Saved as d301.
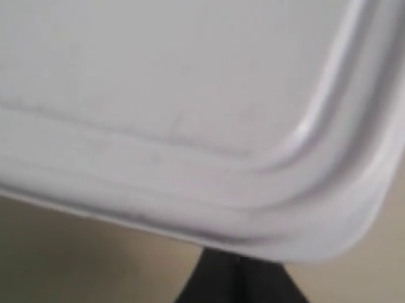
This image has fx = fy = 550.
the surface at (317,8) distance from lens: 159 mm
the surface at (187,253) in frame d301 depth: 168 mm
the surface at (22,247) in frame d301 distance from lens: 177 mm
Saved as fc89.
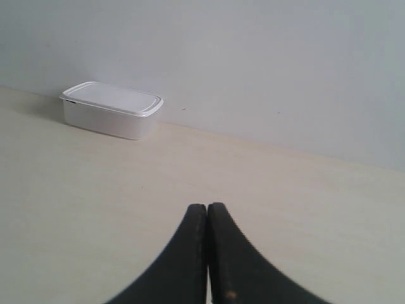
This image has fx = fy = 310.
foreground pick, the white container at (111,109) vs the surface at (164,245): the surface at (164,245)
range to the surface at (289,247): 434 mm
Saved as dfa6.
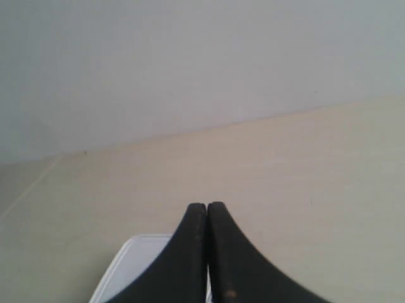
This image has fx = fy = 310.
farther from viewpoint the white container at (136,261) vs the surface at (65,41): the surface at (65,41)
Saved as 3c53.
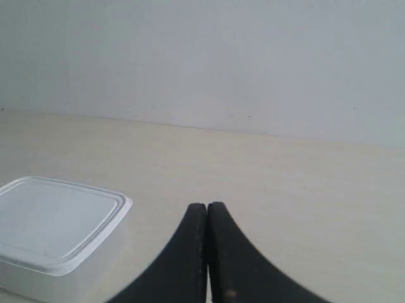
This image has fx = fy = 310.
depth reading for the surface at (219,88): 717 mm
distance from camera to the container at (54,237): 337 mm
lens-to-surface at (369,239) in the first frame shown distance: 159 mm
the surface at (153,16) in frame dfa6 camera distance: 663 mm
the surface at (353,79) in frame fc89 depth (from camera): 655 mm
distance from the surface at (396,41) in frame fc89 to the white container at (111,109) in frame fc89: 572 mm
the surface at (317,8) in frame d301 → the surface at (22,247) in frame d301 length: 116 mm
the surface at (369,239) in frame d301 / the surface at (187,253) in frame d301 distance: 54 mm
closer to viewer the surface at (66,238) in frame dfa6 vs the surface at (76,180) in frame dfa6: the surface at (66,238) in frame dfa6
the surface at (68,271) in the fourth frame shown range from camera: 302 mm
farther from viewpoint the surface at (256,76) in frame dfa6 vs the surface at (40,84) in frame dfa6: the surface at (40,84) in frame dfa6
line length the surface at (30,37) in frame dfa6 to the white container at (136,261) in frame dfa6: 638 mm
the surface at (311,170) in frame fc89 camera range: 659 mm
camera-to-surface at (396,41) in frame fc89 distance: 614 mm
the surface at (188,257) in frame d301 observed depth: 168 mm
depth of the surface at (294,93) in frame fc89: 682 mm
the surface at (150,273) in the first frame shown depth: 169 mm
